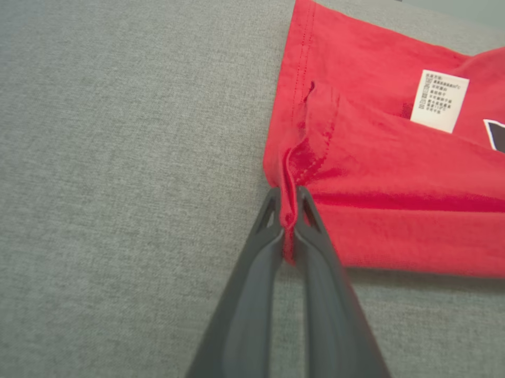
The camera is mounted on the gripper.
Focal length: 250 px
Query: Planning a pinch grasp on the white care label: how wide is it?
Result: 2.7 centimetres
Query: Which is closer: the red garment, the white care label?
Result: the red garment
